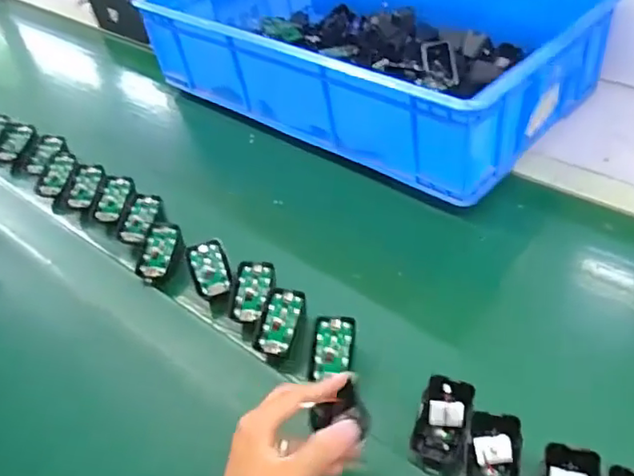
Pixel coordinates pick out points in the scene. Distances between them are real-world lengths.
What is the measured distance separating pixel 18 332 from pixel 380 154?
18.59 inches

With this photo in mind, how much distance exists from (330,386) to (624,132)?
595 millimetres

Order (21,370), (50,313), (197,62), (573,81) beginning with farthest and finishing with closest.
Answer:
(197,62)
(573,81)
(50,313)
(21,370)

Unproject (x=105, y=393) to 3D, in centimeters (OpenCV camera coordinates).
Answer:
(-21.6, 16.2, 61.6)

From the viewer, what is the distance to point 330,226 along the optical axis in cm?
76.2

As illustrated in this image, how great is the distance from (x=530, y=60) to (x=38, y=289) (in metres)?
0.65

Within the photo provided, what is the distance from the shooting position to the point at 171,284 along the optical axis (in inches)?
27.48

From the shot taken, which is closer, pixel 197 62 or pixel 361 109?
pixel 361 109

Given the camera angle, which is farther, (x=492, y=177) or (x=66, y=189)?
(x=66, y=189)

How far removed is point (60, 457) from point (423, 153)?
0.50 metres

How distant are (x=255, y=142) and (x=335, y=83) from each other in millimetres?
208

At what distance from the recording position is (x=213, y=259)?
0.67 metres

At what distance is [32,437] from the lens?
58.4cm

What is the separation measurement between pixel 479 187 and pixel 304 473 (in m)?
0.46

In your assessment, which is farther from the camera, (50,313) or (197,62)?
(197,62)

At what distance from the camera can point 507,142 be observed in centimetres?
70.0

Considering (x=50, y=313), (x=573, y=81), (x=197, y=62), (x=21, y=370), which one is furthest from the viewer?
(x=197, y=62)

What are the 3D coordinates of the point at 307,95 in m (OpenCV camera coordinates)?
(-0.010, -0.195, 0.802)

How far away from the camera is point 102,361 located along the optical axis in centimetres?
64.3

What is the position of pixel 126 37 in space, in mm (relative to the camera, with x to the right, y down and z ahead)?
(-406, -433, 1313)

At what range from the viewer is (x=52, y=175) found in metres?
0.87

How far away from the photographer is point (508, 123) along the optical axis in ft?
2.22

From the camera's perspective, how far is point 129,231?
757 millimetres
